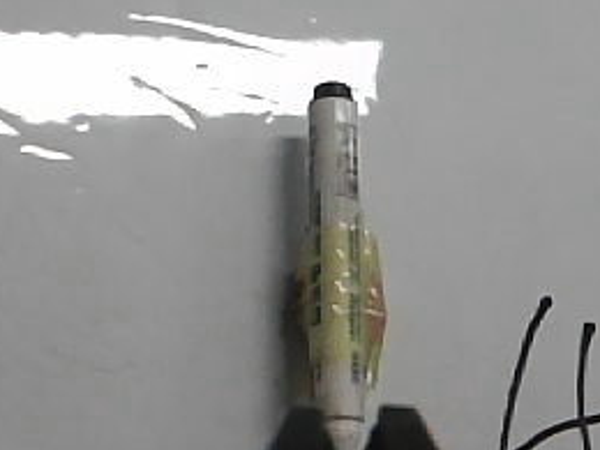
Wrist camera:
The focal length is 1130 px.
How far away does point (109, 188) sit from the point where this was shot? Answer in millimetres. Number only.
337
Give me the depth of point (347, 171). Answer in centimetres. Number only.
34.3
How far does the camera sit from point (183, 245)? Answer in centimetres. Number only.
34.0
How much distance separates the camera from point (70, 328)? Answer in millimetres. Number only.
319
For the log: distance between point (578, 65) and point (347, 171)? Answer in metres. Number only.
0.127
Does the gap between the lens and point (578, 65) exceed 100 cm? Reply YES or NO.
NO
